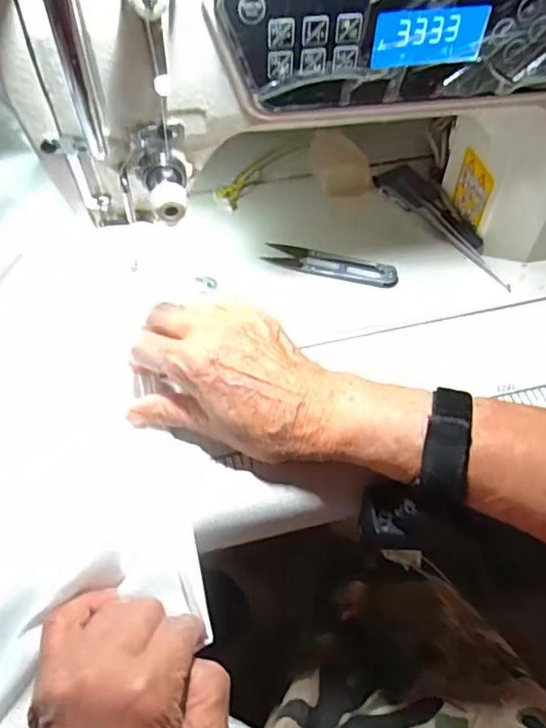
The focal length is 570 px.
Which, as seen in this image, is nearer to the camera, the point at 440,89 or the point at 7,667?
the point at 7,667

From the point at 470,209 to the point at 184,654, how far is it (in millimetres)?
353

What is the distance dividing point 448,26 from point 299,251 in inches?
7.41

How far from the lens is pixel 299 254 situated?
17.06 inches

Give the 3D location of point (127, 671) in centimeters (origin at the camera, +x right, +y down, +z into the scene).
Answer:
(-5.9, 12.4, 23.2)

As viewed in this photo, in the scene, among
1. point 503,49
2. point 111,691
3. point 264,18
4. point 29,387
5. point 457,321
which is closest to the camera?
point 111,691

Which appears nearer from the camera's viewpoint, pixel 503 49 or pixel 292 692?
pixel 503 49

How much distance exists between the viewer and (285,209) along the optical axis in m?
0.465

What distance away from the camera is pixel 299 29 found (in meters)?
0.258

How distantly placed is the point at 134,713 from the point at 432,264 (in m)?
0.336

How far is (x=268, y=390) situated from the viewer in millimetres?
313

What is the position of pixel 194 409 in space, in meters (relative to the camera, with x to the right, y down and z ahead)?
(-0.045, 0.026, 0.332)

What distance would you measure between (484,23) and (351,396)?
0.193 metres

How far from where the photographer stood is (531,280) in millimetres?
419

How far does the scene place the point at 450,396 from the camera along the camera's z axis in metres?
0.313

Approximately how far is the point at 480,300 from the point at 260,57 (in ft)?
0.747

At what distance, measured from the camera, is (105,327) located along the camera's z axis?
0.391 metres

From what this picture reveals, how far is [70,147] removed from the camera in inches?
11.24

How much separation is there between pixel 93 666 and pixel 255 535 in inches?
4.66

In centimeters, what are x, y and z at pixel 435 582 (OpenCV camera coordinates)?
(15.4, 20.6, 54.3)

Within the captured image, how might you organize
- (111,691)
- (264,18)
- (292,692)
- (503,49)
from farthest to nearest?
(292,692)
(503,49)
(264,18)
(111,691)

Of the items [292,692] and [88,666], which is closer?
[88,666]

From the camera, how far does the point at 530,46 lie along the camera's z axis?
0.286 meters
